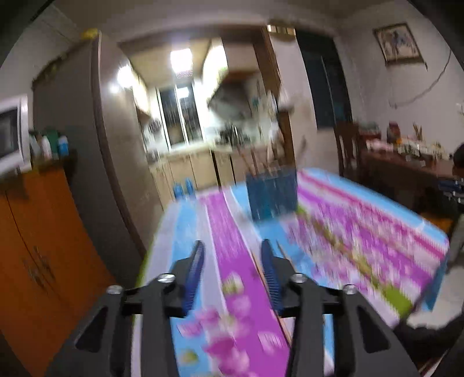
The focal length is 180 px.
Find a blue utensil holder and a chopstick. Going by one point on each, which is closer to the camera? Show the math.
Blue utensil holder: pixel (271, 194), depth ≈ 48.2 cm
Chopstick: pixel (283, 327), depth ≈ 20.7 cm
Depths: 20.7 < 48.2
Closer: chopstick
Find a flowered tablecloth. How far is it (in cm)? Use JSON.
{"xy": [362, 232], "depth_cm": 35.3}
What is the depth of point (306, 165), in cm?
174.2
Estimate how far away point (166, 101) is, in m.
3.13
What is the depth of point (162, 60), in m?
1.93
